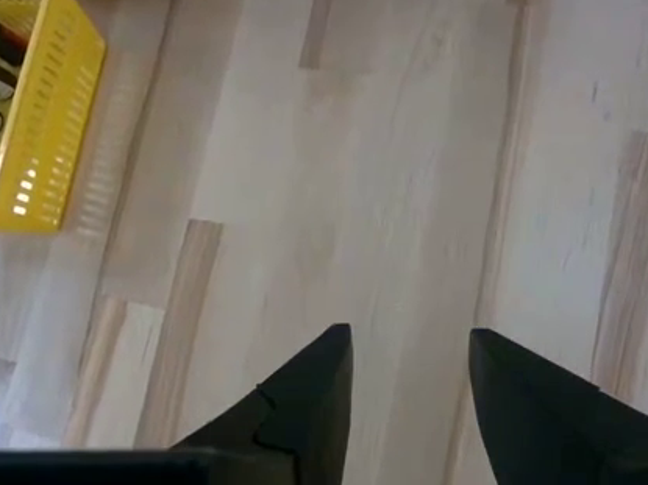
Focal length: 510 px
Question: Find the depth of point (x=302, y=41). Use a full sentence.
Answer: In camera coordinates, point (x=302, y=41) has a depth of 29.4 cm.

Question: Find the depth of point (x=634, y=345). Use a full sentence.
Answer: In camera coordinates, point (x=634, y=345) has a depth of 21.4 cm.

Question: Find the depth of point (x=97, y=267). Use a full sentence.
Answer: In camera coordinates, point (x=97, y=267) has a depth of 30.0 cm.

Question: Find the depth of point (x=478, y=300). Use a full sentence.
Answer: In camera coordinates, point (x=478, y=300) has a depth of 23.7 cm.

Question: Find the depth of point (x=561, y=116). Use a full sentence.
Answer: In camera coordinates, point (x=561, y=116) has a depth of 24.4 cm.

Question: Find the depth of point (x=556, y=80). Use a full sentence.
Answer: In camera coordinates, point (x=556, y=80) has a depth of 24.8 cm.

